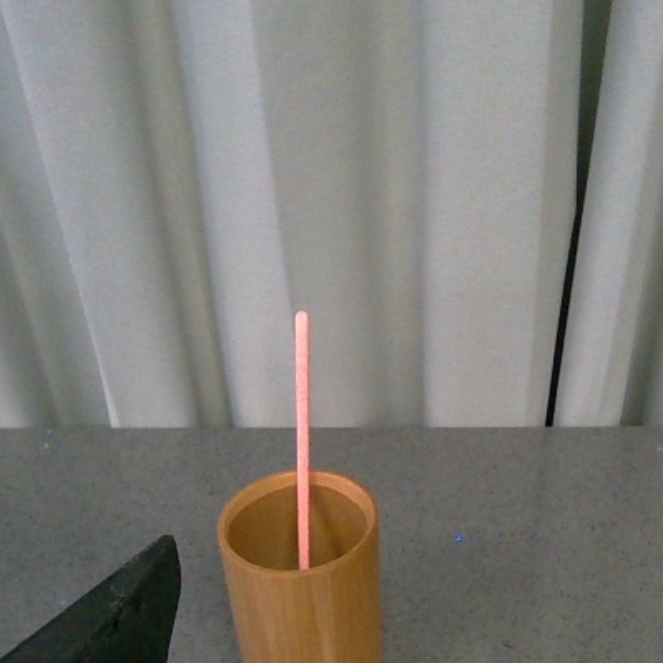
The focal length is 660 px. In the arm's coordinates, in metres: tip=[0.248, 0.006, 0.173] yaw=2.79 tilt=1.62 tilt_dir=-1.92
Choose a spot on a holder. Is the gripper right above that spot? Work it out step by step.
Holder: at (303, 604)
Going straight down, the gripper lands: below the picture
Offset right in the picture ≈ -0.051 m
Offset up in the picture ≈ 0.154 m
Picture right, in the arm's axes = (cos(yaw), sin(yaw)) = (cos(2.79), sin(2.79)) = (-0.939, 0.344)
Picture up, in the arm's axes = (-sin(yaw), cos(yaw)) = (-0.344, -0.939)
Move = offset right × picture right + offset up × picture up = -0.051 × (-0.939, 0.344) + 0.154 × (-0.344, -0.939) = (-0.005, -0.162) m
Goal = tip + move = (0.248, 0.006) + (-0.005, -0.162) = (0.243, -0.156) m
Length of the move = √((-0.005)² + (-0.162)²) = 0.162 m
Lined up (within 0.02 m)? 0.162 ≥ 0.02, so no
